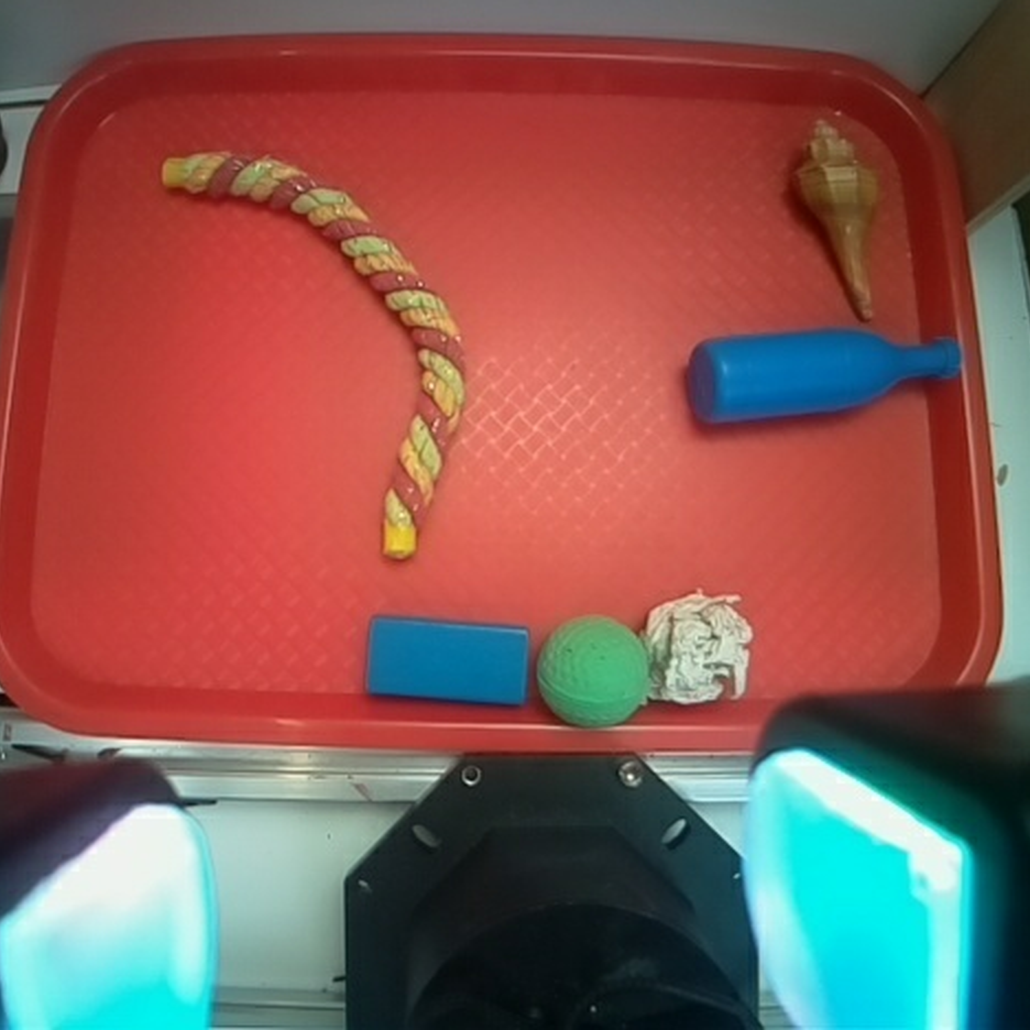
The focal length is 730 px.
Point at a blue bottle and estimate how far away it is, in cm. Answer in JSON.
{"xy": [795, 379], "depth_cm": 28.3}
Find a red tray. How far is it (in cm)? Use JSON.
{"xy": [478, 64], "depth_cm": 31.1}
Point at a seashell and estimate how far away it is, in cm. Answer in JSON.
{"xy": [844, 205], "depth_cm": 29.8}
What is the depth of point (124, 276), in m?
0.30
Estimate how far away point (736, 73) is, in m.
0.31
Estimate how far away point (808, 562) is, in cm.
30.2
